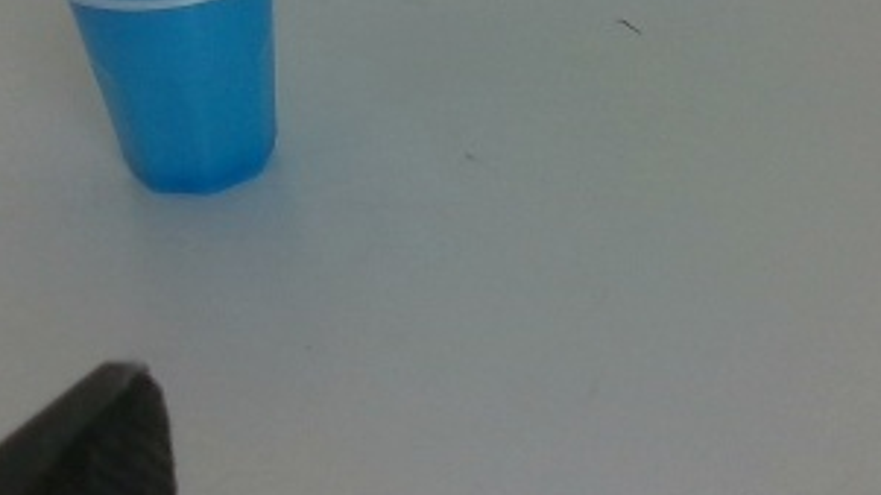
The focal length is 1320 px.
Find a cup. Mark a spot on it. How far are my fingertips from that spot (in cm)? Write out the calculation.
Where the fingertips would meet: pixel (568, 463), depth ≈ 11.9 cm
Cup: pixel (191, 130), depth ≈ 42.9 cm
Ahead = object depth − fingertip depth = 42.9 − 11.9 = 31.0 cm
Right of the fingertips ≈ -10.3 cm
Down from the fingertips ≈ -2.4 cm
Distance = √(ahead² + right² + down²) = √(31.0² + (-10.3)² + (-2.4)²) = 32.8 cm
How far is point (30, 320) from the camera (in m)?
0.388
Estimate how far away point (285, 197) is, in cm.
44.2
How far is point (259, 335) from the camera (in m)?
0.377
